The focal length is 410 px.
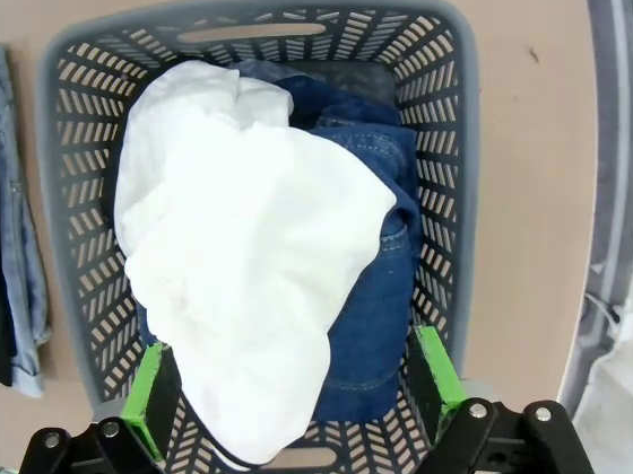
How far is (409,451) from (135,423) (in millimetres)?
244

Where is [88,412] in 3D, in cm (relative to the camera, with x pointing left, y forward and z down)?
(24.0, 35.9, 18.5)

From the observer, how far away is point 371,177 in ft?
0.608

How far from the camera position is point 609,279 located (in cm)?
133.7

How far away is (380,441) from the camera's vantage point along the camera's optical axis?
0.290m

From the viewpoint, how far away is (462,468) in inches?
2.91

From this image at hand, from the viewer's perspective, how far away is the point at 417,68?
242mm

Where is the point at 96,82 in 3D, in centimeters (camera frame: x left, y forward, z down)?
(13.8, 22.0, -9.7)

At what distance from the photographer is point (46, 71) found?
168mm

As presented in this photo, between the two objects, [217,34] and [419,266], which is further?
[419,266]

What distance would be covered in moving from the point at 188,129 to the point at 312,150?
57mm

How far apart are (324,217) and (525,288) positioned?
259mm

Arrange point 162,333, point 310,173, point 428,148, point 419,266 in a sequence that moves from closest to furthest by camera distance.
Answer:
1. point 310,173
2. point 162,333
3. point 428,148
4. point 419,266

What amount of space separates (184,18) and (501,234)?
29.4cm

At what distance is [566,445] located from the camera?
74 mm

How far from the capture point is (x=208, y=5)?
0.167m

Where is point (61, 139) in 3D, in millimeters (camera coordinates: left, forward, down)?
(138, 189, -53)

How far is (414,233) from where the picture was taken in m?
0.241

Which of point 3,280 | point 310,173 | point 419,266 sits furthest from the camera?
point 3,280

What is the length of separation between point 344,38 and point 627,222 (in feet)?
5.173

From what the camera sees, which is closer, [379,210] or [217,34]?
[379,210]

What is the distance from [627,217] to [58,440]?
1743mm

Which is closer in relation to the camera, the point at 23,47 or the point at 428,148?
the point at 428,148
